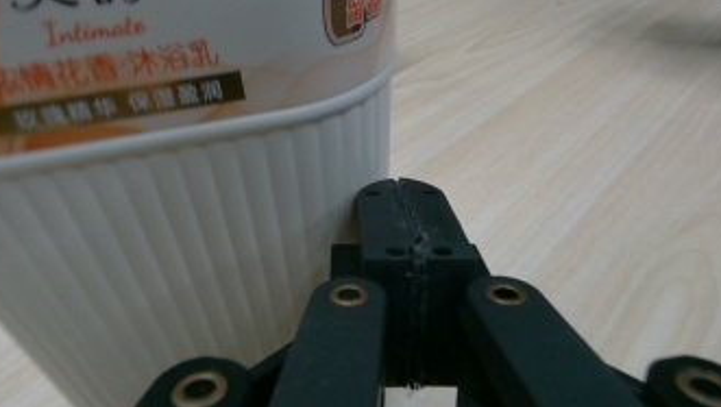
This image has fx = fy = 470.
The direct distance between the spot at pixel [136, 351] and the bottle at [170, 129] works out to 6.5 centimeters.
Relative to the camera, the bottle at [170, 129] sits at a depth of 9.4 centimeters.
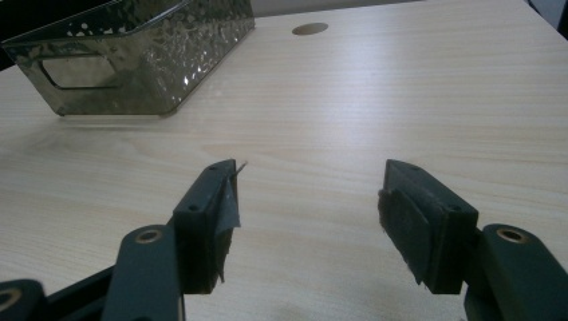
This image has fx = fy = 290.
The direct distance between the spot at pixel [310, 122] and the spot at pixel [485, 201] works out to 14.3 centimeters.
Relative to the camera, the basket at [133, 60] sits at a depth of 27.5 centimeters.
